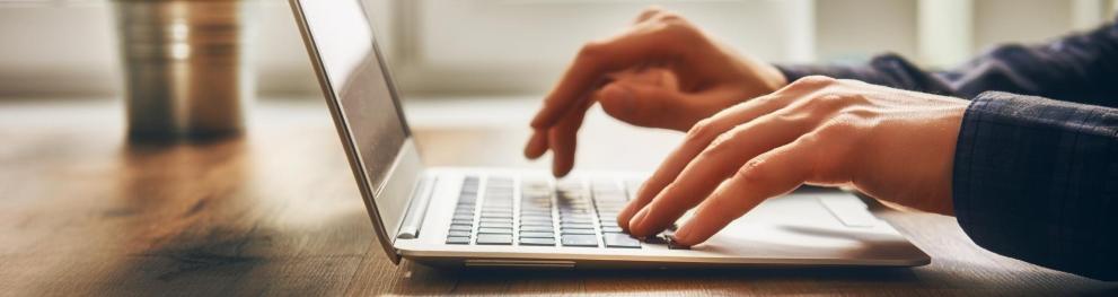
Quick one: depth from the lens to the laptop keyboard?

It's 75.5 cm away.

